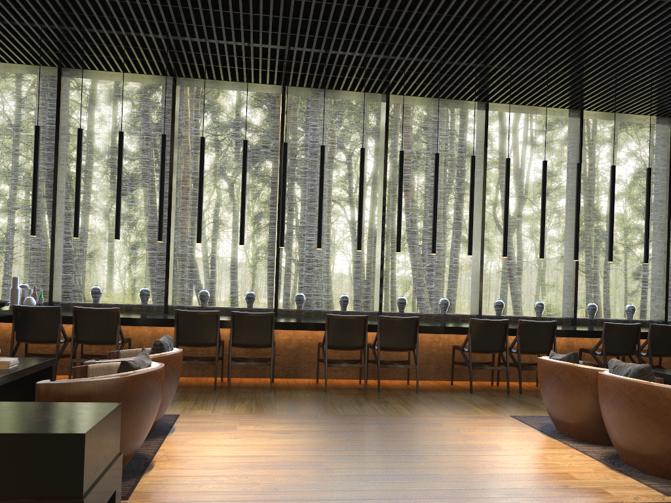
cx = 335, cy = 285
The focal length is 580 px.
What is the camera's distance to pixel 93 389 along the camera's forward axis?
3018 mm

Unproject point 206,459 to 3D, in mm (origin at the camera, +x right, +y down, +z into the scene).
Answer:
(-803, 1083, 3616)

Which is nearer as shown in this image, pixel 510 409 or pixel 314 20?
pixel 510 409

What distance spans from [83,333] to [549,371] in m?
4.49

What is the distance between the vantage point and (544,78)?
7.61 m

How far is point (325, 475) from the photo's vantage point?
3.38 metres

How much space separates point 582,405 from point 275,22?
5.28 metres

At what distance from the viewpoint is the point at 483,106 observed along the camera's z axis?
8.63m

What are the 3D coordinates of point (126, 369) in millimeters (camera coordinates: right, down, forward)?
(-1160, 463, 3224)

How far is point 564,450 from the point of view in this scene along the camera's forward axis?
4.14m

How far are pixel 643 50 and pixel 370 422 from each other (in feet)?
17.4

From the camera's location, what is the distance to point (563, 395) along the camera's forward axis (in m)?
4.39

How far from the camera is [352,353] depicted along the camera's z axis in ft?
23.2

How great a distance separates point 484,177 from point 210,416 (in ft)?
18.5

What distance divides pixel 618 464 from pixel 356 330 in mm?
3058

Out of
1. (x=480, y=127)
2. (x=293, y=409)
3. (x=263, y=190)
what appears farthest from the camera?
(x=480, y=127)

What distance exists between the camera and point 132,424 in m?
3.18

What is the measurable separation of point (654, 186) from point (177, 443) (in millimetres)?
8267

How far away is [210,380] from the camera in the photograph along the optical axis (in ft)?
21.8

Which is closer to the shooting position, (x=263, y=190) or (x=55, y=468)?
(x=55, y=468)

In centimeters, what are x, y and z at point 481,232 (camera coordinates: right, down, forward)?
(216, -79, 855)

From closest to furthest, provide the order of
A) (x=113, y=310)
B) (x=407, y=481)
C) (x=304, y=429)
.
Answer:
1. (x=407, y=481)
2. (x=304, y=429)
3. (x=113, y=310)
